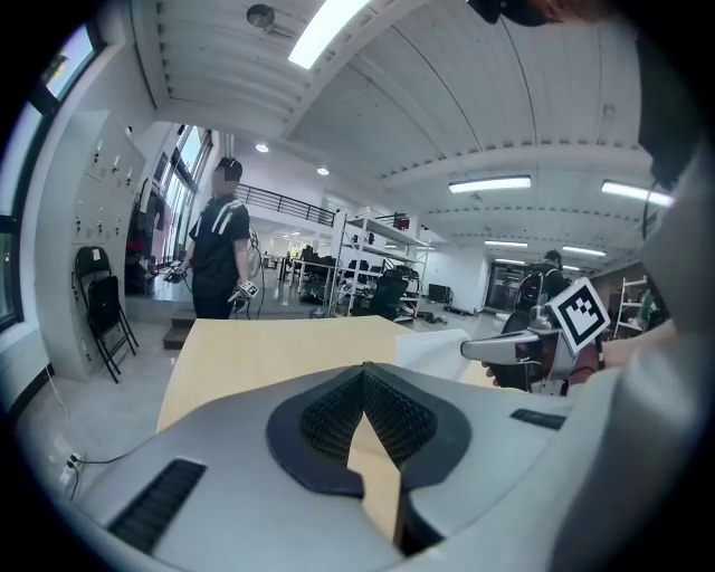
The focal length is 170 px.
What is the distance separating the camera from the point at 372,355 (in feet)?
1.858

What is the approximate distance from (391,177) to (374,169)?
1.083 ft

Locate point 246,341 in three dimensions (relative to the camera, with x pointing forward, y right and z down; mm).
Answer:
(470, -359, 180)

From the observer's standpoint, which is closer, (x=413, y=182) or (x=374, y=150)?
(x=374, y=150)

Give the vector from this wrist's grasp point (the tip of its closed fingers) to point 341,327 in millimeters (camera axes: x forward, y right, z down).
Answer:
(670, -89, 148)

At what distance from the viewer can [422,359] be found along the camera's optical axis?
0.733ft

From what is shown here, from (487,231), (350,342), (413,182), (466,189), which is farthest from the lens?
(487,231)

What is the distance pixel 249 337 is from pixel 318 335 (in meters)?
0.258

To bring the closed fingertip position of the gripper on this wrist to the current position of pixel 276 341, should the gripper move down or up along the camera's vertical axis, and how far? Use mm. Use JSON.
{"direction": "down", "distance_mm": 136}

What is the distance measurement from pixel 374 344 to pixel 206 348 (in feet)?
1.901

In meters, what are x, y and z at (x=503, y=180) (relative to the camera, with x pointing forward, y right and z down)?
(1.494, 1.778, -1.292)

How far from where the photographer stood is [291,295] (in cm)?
316.2

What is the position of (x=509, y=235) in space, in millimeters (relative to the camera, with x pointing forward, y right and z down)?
(3772, 4331, -1439)

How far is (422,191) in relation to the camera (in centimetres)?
298.6

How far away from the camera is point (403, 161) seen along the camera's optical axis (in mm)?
2204

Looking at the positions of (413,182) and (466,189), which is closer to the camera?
(466,189)

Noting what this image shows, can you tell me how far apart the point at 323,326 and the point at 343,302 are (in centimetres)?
236.5

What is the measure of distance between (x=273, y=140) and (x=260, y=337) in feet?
8.164

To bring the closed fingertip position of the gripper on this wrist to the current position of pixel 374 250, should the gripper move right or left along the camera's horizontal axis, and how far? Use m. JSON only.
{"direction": "right", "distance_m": 0.264}

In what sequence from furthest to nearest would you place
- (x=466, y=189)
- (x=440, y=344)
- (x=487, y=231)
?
(x=487, y=231)
(x=466, y=189)
(x=440, y=344)

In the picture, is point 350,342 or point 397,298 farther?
point 397,298

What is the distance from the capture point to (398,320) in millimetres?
3308

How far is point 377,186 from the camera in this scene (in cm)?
290.3

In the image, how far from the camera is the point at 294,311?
92.68 inches

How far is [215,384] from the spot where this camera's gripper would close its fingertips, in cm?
37.8

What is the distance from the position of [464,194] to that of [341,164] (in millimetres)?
2318

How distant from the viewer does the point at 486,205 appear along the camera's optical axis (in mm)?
2751
